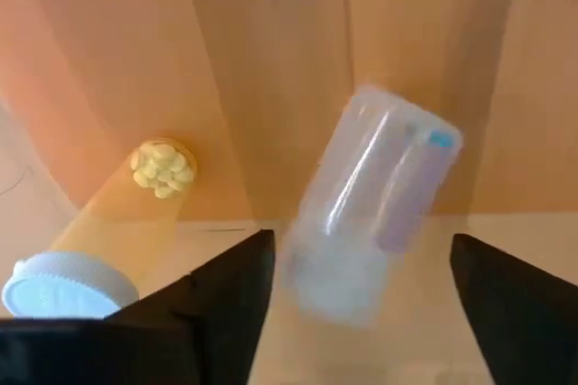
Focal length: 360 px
distance from fingertips to the yellowish bottle near [103, 253], in cm? Leave out the unit.
7.2
